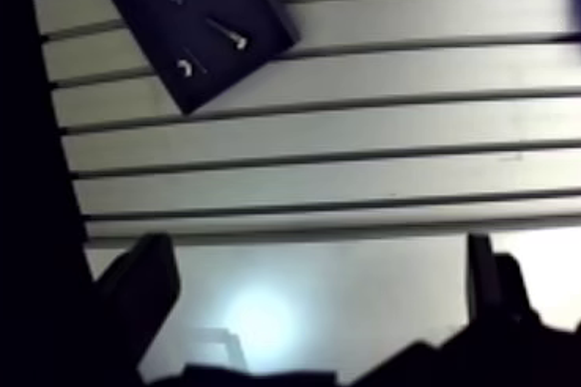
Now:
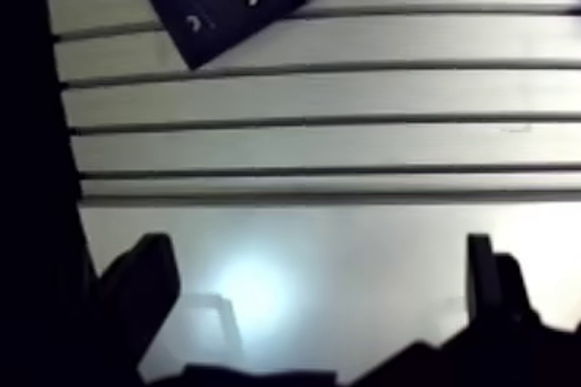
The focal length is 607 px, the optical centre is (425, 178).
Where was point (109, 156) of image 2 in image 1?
[112, 198]
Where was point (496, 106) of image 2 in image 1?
[488, 136]
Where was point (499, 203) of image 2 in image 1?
[498, 232]
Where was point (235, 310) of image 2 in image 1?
[242, 345]
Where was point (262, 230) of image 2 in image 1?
[264, 266]
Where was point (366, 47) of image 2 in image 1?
[356, 85]
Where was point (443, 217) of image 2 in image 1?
[442, 247]
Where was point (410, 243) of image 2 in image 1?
[409, 273]
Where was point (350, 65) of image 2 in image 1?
[341, 102]
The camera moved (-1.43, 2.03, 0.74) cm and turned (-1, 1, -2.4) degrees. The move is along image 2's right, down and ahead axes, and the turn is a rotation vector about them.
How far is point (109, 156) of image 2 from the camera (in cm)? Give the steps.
Match in image 1: (112, 198)
Lens distortion: too large to triangulate
Estimated depth ≈ 56.2 cm
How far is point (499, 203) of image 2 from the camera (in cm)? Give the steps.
Match in image 1: (498, 232)
Lens distortion: small
With the camera's turn undone = (498, 232) rotated by (1, -1, 2.4) degrees = (485, 224)
Disparity in y = 224 − 203 = 21 px
Pixels from centre = 224 − 178 = 46 px
Depth = (focal length × move down − pixels from centre × move ahead) / disparity = (607 × 2.03 − 46 × 0.74) / 21 = (1232.21 − 34.04) / 21 = 1198.17 / 21 = 57.1 cm
